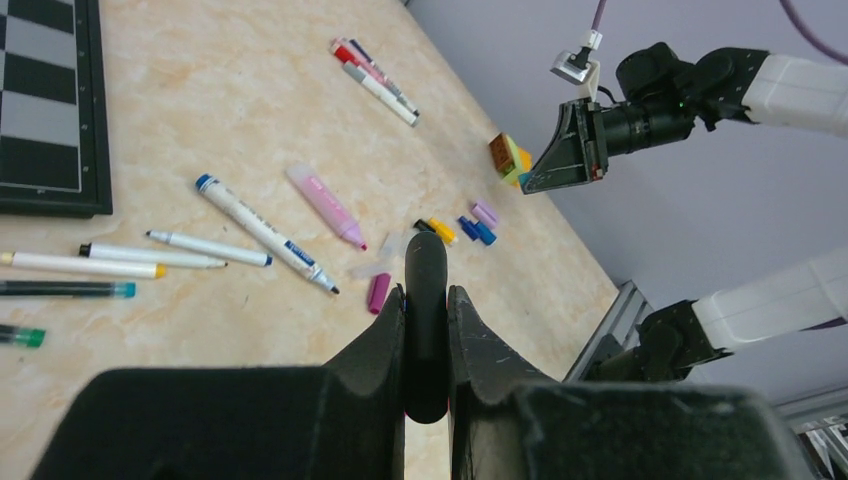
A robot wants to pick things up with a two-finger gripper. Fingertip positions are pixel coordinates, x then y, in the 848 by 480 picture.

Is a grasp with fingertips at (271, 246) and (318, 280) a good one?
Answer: No

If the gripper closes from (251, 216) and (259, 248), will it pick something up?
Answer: No

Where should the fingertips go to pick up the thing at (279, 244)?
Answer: [[219, 233], [262, 208]]

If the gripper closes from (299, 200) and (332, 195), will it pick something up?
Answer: Yes

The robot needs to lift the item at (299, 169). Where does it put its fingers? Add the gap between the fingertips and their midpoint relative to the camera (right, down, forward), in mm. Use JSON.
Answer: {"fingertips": [[299, 215], [339, 190]], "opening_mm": 62, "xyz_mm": [-104, -36, 407]}

